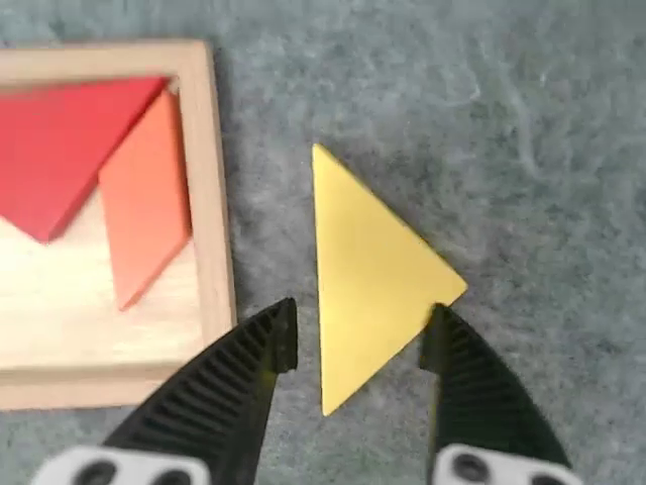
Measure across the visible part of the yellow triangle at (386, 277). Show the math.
Actual span ~ 4.6 cm
Endpoints: (318, 280), (456, 274)
Span in the image = sqrt((456 - 318)**2 + (280 - 274)**2) = 138 px
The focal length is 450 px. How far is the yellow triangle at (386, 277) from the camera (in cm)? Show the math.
Depth = focal length * actual span / span in the image = 450 * 4.6 / 138 = 15.0 cm
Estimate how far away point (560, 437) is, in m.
0.172
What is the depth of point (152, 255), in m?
0.148
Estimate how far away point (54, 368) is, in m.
0.163
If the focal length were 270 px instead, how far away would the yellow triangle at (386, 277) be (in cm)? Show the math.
Depth = focal length * actual span / span in the image = 270 * 4.6 / 138 = 9.0 cm
